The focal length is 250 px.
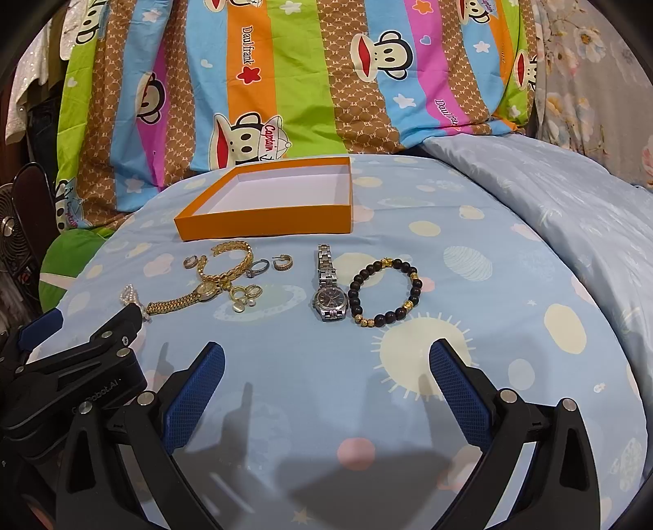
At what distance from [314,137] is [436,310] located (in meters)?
0.568

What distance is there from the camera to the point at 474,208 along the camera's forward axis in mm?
296

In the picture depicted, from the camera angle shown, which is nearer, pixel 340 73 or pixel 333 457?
pixel 333 457

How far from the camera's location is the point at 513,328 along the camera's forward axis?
0.149m

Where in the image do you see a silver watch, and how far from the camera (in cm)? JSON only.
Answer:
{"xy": [326, 285], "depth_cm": 19.5}

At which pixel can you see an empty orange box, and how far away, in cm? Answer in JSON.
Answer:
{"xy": [265, 221], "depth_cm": 25.1}

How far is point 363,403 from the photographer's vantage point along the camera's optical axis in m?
0.128

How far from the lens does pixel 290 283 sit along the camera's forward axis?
0.680 feet

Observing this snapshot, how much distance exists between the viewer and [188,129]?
1.831 ft

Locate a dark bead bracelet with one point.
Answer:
(385,291)

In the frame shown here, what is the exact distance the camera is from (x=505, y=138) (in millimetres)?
578

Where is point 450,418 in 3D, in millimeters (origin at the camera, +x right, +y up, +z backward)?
(69, -80, -113)

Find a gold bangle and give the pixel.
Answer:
(228, 261)

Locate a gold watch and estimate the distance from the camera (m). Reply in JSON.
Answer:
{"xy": [192, 295], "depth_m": 0.203}

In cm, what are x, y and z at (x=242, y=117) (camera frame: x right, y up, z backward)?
(-22.2, 40.8, -53.5)

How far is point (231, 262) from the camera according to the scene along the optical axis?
0.779ft

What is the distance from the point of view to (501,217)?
0.902 feet

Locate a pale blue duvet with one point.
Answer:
(572, 197)

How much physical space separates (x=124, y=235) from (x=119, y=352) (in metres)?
0.372

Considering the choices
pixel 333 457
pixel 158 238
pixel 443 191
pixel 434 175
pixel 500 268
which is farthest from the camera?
pixel 434 175

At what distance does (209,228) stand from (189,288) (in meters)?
0.082

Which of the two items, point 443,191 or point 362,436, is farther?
point 443,191

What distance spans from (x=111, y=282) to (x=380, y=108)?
694 mm
